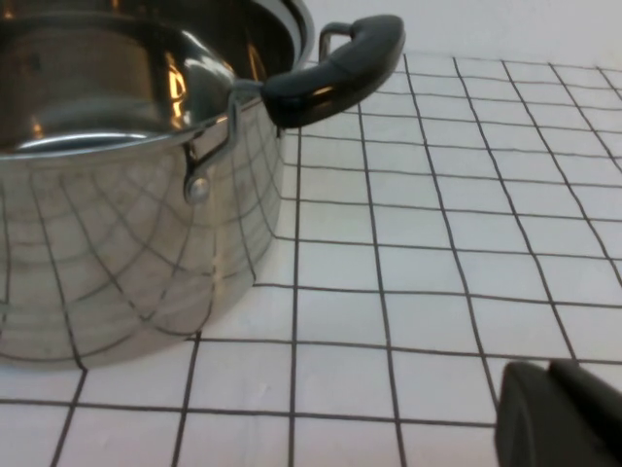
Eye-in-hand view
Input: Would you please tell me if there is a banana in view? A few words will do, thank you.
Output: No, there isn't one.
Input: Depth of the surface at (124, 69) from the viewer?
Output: It's about 37.7 centimetres away.
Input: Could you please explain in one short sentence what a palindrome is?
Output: A palindrome is a word or phrase that reads the same forwards and backwards.
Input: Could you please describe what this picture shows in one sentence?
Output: A shiny metal pot with a black-gripped handle sits on a white surface marked with dark grid lines, with part of a dark object at the lower right.
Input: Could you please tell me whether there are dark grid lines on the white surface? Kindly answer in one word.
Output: Yes
